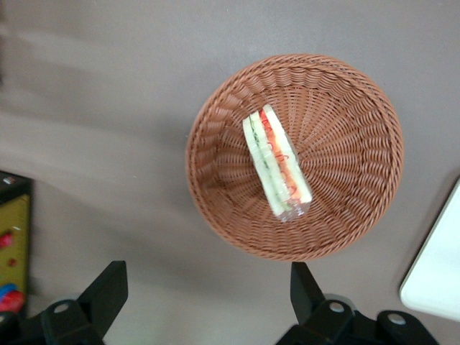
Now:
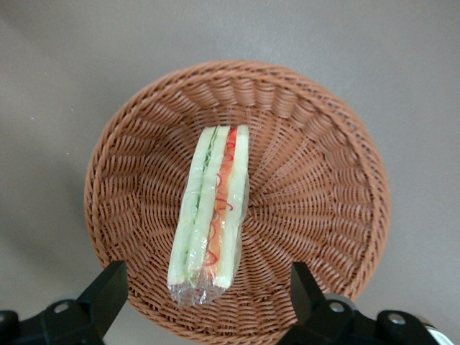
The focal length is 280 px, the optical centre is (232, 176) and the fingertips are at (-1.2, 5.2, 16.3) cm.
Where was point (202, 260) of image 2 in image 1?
[288, 193]
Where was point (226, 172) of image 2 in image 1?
[272, 138]
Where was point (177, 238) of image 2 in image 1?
[266, 190]
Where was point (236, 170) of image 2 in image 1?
[277, 134]
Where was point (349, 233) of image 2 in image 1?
[377, 159]
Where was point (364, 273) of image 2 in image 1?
[392, 185]
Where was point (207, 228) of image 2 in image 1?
[280, 175]
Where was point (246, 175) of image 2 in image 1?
[284, 133]
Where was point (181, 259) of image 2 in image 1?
[276, 199]
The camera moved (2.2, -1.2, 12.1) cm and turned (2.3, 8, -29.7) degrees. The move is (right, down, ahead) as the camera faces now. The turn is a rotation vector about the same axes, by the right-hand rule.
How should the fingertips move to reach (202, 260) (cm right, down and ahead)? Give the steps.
Match in image 1: (288, 193)
Lens distortion: small
With the camera's turn undone = (288, 193) rotated by (-2.3, -8, 29.7) degrees = (232, 219)
Parallax in y = 219 − 260 = -41 px
Pixels from centre = 219 − 176 = 43 px
Depth = (focal length × move down − pixels from centre × move ahead) ÷ parallax = (280 × (-1.2) − 43 × 12.1) ÷ (-41) = (-336 − 520.3) ÷ (-41) = -856.3 ÷ (-41) = 20.9 cm
Right of the camera = (x − centre x) × depth ÷ focal length = (202 − 232) × 20.9 ÷ 280 = -2.2 cm
Down from the camera = (y − centre y) × depth ÷ focal length = (260 − 176) × 20.9 ÷ 280 = 6.3 cm
Offset = (right, down, depth) − fingertips = (-2.2, 6.3, 20.9) − (-1.2, 5.2, 16.3) = (-1.0, 1.1, 4.6) cm
Between the fingers? no
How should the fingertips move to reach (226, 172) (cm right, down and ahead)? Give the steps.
Match in image 1: (272, 138)
Lens distortion: small
With the camera's turn undone = (272, 138) rotated by (-2.3, -8, 29.7) degrees = (245, 164)
Parallax in x = 245 − 226 = 19 px
Pixels from centre = 245 − 232 = 13 px
Depth = (focal length × move right − pixels from centre × move ahead) ÷ parallax = (280 × 2.2 − 13 × 12.1) ÷ 19 = (616 − 157.3) ÷ 19 = 458.7 ÷ 19 = 24.1 cm
Right of the camera = (x − centre x) × depth ÷ focal length = (226 − 232) × 24.1 ÷ 280 = -0.5 cm
Down from the camera = (y − centre y) × depth ÷ focal length = (172 − 176) × 24.1 ÷ 280 = -0.3 cm
Offset = (right, down, depth) − fingertips = (-0.5, -0.3, 24.1) − (-1.2, 5.2, 16.3) = (0.7, -5.5, 7.8) cm
Between the fingers? no
